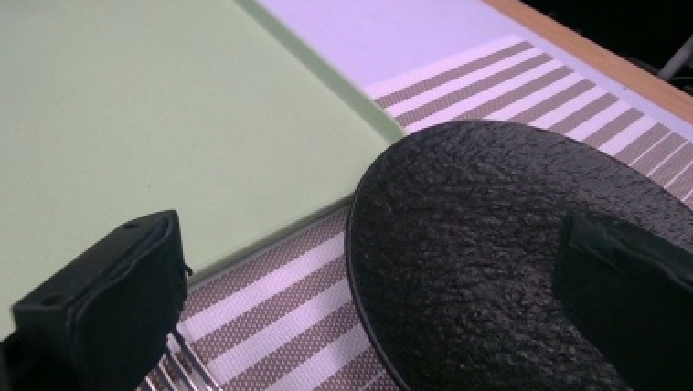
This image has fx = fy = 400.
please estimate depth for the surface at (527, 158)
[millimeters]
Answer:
Approximately 253 mm.
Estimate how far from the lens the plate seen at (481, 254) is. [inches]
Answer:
Approximately 8.2 in.
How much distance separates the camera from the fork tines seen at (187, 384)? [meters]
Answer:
Approximately 0.156 m.
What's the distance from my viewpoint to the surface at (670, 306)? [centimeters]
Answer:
Approximately 6.4 cm.
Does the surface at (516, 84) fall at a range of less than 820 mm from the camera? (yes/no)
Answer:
Yes.
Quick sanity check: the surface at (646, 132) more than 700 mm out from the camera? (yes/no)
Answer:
No.
